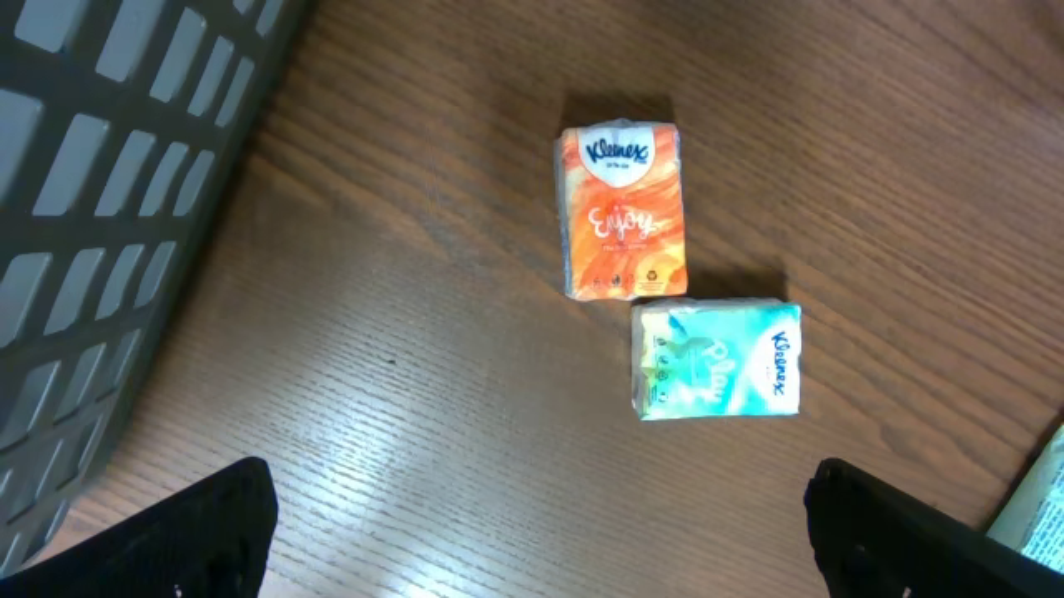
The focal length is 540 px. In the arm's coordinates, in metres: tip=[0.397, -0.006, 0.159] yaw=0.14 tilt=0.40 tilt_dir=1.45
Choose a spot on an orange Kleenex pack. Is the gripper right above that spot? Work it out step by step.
Orange Kleenex pack: pixel (619, 155)
Where the gripper would land: (496, 347)
Error right in the picture ≈ 0.050 m
Error up in the picture ≈ 0.086 m
Picture right, in the arm's axes = (cos(yaw), sin(yaw)) = (cos(0.14), sin(0.14)) = (0.990, 0.140)
Picture up, in the arm's axes = (-sin(yaw), cos(yaw)) = (-0.140, 0.990)
Move = error right · picture right + error up · picture up = 0.050 · (0.990, 0.140) + 0.086 · (-0.140, 0.990) = (0.037, 0.092) m
Goal = tip + move = (0.397, -0.006) + (0.037, 0.092) = (0.434, 0.086) m
Distance to move = √(0.037² + 0.092²) = 0.099 m
Lined up (within 0.02 m)? 0.099 ≥ 0.02, so no
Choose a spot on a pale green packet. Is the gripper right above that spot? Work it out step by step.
Pale green packet: pixel (715, 348)
Where the gripper would land: (496, 347)
Error right in the picture ≈ 0.094 m
Error up in the picture ≈ 0.004 m
Picture right, in the arm's axes = (cos(yaw), sin(yaw)) = (cos(0.14), sin(0.14)) = (0.990, 0.140)
Picture up, in the arm's axes = (-sin(yaw), cos(yaw)) = (-0.140, 0.990)
Move = error right · picture right + error up · picture up = 0.094 · (0.990, 0.140) + 0.004 · (-0.140, 0.990) = (0.092, 0.017) m
Goal = tip + move = (0.397, -0.006) + (0.092, 0.017) = (0.489, 0.011) m
Distance to move = √(0.092² + 0.017²) = 0.094 m
Lined up (within 0.02 m)? 0.094 ≥ 0.02, so no
